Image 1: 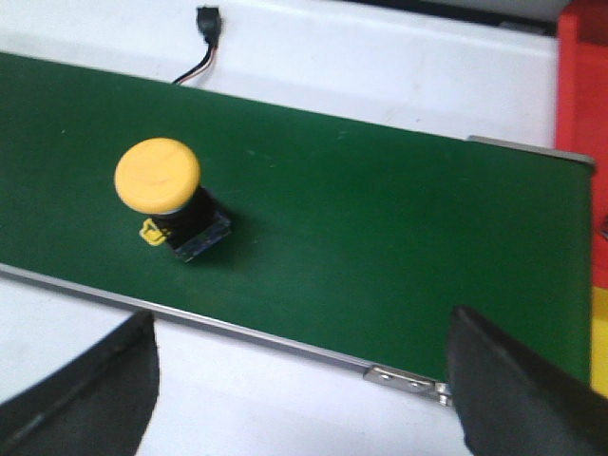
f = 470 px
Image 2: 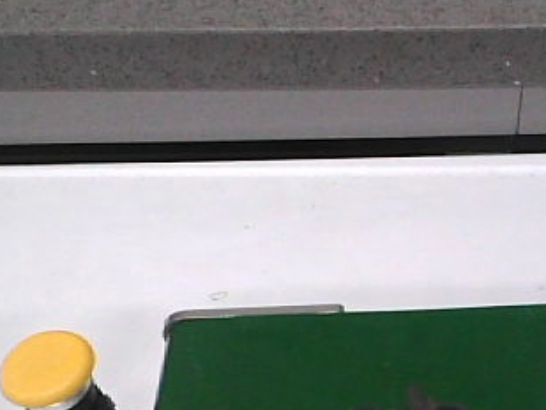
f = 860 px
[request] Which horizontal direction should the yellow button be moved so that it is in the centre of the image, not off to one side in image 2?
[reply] right
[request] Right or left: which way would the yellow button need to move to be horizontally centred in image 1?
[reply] right
